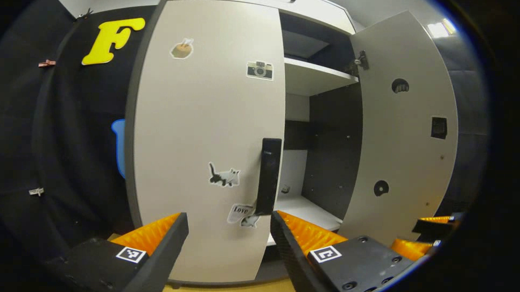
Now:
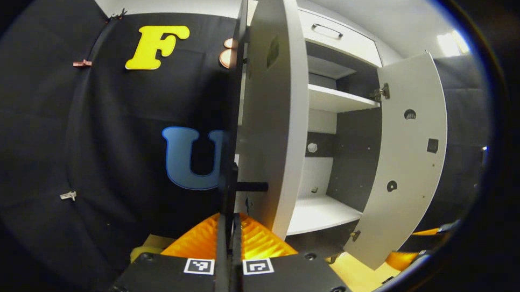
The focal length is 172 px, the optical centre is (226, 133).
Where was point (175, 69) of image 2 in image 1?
[127, 61]
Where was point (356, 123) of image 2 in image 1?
[332, 107]
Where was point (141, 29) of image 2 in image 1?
[100, 25]
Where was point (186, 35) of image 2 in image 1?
[141, 26]
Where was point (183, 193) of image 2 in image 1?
hidden
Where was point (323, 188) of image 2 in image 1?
[296, 187]
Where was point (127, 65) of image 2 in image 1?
[83, 61]
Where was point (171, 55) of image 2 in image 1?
[124, 47]
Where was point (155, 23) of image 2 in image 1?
[114, 18]
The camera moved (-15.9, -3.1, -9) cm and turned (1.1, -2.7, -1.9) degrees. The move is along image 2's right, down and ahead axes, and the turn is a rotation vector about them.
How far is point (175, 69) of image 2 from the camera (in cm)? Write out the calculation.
Same point in image 1: (127, 61)
Lens distortion: too large to triangulate
Estimated depth ≈ 71.6 cm
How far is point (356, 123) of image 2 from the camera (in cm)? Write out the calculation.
Same point in image 1: (332, 107)
Lens distortion: too large to triangulate
Estimated depth ≈ 54.6 cm
